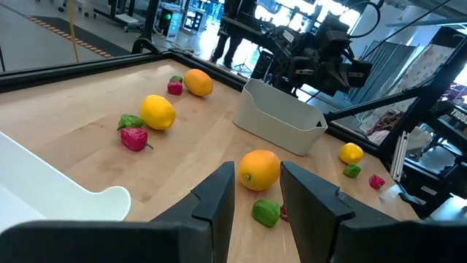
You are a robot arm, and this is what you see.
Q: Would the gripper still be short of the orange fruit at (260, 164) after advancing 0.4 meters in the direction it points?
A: No.
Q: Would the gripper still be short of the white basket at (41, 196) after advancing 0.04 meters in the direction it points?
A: Yes.
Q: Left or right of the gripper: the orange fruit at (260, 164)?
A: Right.
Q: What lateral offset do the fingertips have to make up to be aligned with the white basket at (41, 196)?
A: 165 millimeters left.
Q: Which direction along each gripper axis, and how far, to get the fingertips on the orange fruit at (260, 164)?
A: 23 millimeters right, then 94 millimeters down, then 196 millimeters forward.
